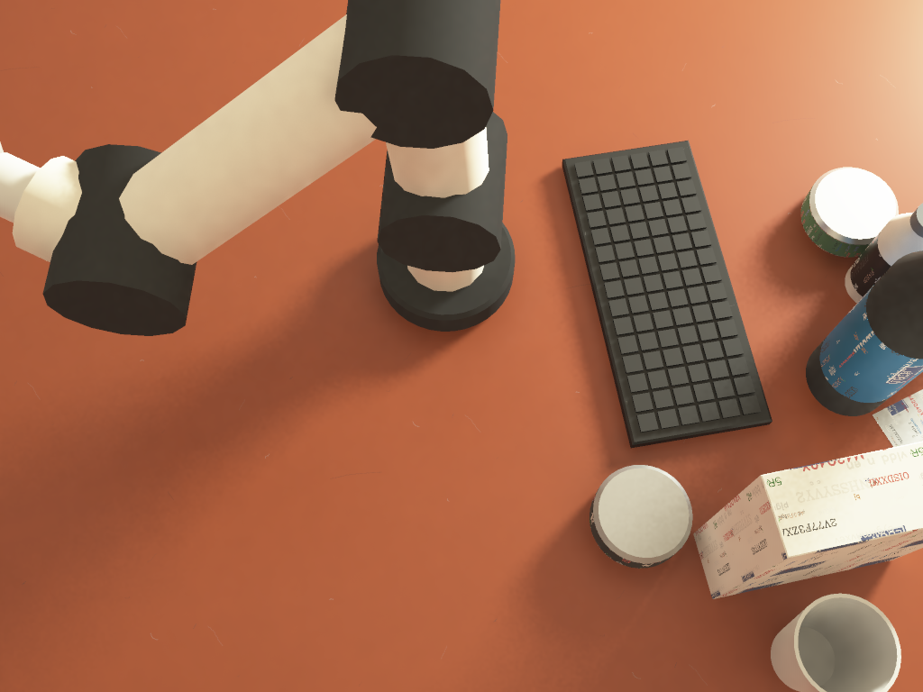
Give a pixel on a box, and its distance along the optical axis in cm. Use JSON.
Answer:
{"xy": [816, 521], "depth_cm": 67.2}

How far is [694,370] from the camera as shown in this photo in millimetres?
920

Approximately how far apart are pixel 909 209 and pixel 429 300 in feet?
1.61

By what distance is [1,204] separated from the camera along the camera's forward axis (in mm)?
725

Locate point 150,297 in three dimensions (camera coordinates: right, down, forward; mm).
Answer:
(-216, -34, 698)

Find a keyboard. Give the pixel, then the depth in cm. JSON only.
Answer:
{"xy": [663, 295], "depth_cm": 94.7}

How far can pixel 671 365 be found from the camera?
92.2 cm

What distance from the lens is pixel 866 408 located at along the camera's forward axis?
35.48 inches

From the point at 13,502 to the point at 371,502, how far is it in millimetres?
319

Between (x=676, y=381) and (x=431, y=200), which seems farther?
(x=676, y=381)

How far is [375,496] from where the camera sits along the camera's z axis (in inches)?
35.22

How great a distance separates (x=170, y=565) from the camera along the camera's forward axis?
0.87m

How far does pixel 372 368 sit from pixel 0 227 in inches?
15.77

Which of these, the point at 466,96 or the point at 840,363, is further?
the point at 840,363

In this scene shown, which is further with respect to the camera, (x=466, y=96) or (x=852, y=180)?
(x=852, y=180)

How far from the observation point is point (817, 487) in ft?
2.23

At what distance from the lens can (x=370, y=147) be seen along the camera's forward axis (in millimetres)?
1026

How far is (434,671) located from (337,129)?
1.505 feet

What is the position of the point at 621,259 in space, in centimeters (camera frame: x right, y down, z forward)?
(15.4, -8.3, 96.4)
